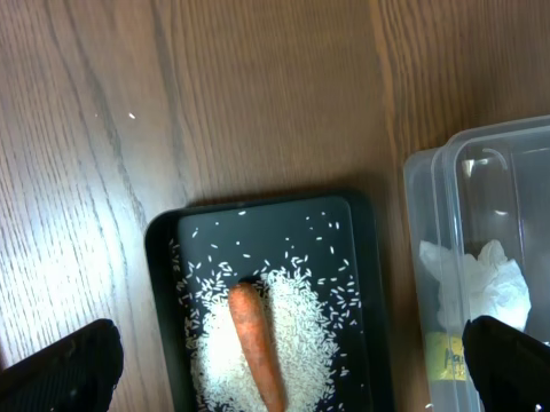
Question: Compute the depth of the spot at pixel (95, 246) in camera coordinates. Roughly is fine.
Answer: About 13 inches from the camera.

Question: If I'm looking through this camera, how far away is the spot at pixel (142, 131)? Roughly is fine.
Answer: I'd say 13 inches.

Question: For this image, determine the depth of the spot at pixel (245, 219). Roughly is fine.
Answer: Approximately 13 inches.

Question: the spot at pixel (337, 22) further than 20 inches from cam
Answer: no

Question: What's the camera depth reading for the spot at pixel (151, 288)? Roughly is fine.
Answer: It's roughly 12 inches from the lens.

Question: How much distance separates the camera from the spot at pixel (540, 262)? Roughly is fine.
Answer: Roughly 13 inches.

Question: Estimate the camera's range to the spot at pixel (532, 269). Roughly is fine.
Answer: The spot at pixel (532, 269) sits about 14 inches away.

